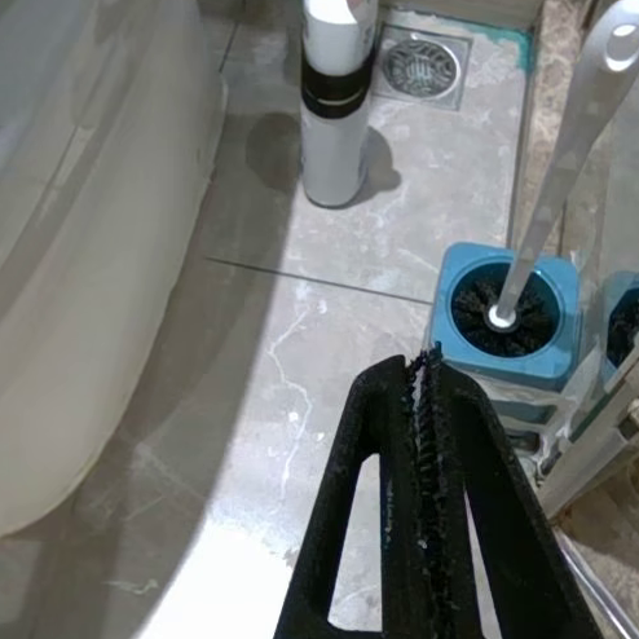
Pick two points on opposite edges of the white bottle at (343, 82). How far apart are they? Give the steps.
True size: about 6.0 cm
Opposite edges: (300, 81), (370, 84)
Size in pixels = sqrt((370 - 300)^2 + (84 - 81)^2) = 70 px
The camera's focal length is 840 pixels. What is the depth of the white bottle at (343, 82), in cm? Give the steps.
Distance from the camera = focal length * true size / size in pixels = 840 * 6.0 / 70 = 72.0 cm
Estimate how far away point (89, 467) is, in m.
0.731
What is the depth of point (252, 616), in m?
0.697
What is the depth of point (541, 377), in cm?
61.2
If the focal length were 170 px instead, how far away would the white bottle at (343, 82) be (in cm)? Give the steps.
Distance from the camera = focal length * true size / size in pixels = 170 * 6.0 / 70 = 14.6 cm
